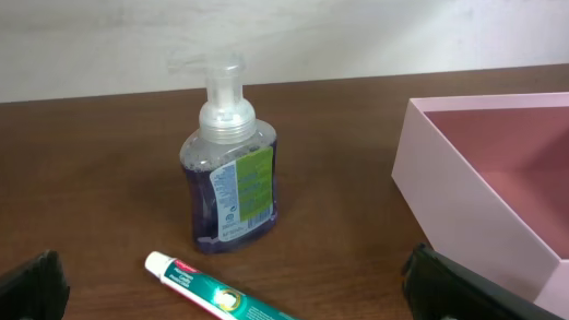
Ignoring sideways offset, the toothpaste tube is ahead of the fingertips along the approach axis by 93 millimeters.
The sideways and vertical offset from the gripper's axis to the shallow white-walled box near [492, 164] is 267 millimeters right and 112 millimeters down.
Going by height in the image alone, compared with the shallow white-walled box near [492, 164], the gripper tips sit lower.
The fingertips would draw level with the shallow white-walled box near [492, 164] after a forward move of 253 millimeters.
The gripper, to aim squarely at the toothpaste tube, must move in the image down.
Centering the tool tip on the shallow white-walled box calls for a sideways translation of 267 millimeters right.
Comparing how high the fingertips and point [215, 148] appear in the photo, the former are lower.
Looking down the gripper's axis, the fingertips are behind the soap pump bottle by 157 millimeters.
